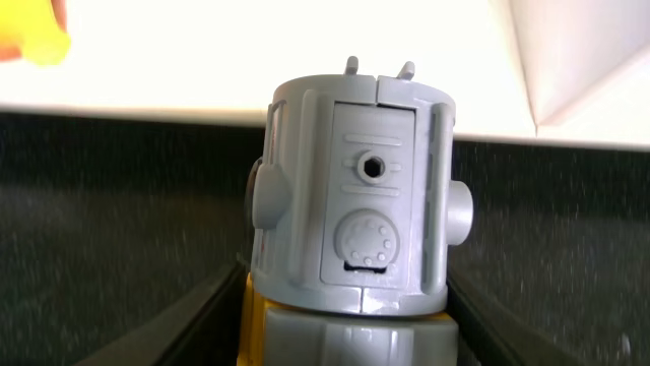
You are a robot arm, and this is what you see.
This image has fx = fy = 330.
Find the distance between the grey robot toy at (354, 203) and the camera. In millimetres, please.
71 millimeters
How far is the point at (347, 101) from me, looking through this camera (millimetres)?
78 millimeters
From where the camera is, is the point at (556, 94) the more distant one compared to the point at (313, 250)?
yes
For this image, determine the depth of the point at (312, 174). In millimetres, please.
74 millimeters
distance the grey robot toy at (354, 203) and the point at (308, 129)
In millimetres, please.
21 millimeters
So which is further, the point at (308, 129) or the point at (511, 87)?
the point at (511, 87)
